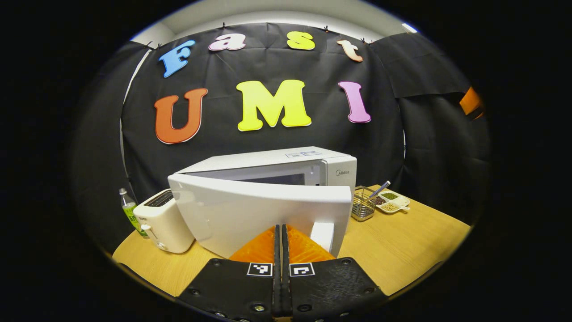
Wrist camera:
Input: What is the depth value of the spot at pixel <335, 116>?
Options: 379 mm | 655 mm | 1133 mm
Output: 655 mm
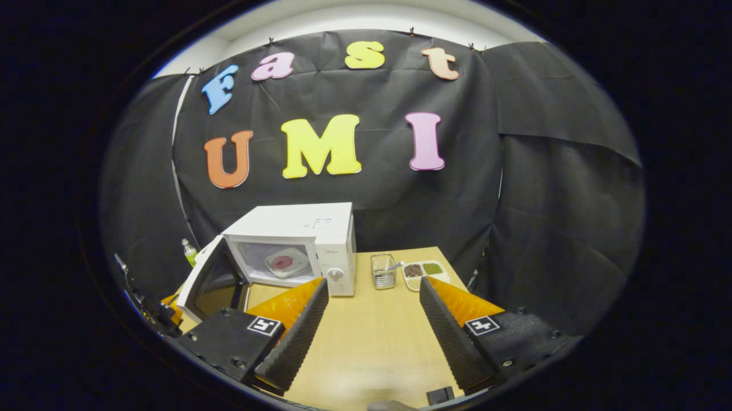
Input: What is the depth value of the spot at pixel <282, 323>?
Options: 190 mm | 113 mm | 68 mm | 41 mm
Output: 68 mm
